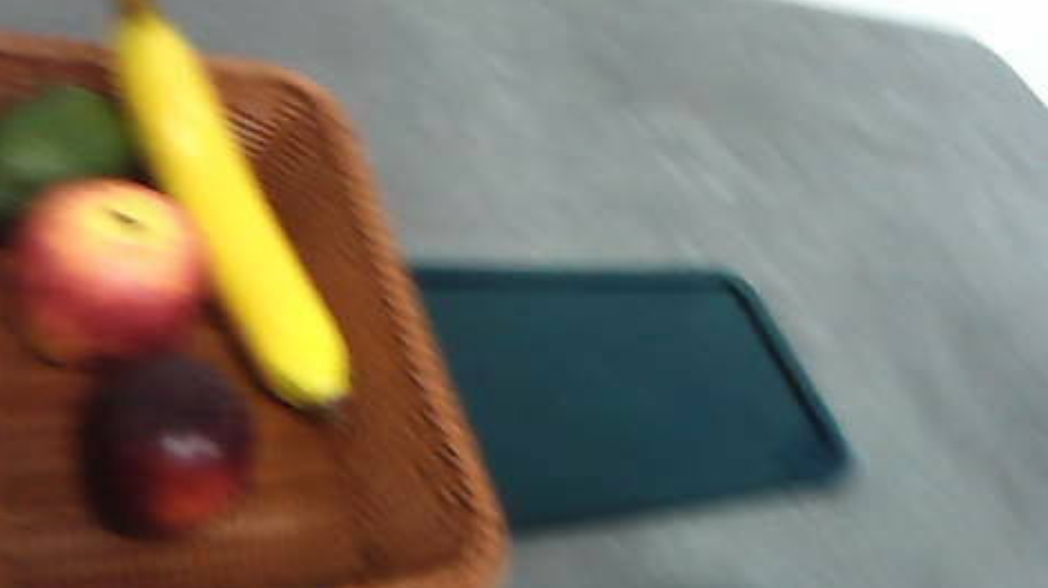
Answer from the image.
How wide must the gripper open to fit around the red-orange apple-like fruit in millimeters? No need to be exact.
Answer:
69 mm
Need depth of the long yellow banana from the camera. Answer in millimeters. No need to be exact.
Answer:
429 mm
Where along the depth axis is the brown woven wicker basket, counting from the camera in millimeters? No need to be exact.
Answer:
402 mm
